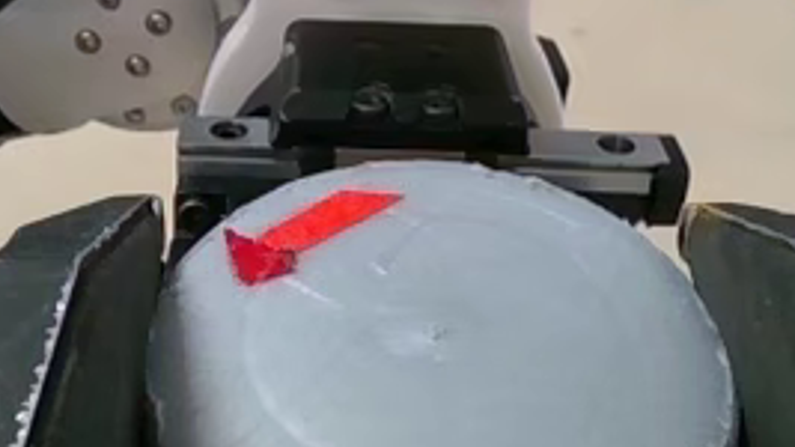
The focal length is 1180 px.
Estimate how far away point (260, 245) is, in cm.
10.0
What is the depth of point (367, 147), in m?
0.16
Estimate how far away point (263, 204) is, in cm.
10.5
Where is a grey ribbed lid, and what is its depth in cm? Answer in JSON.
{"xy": [448, 442], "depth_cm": 8.3}
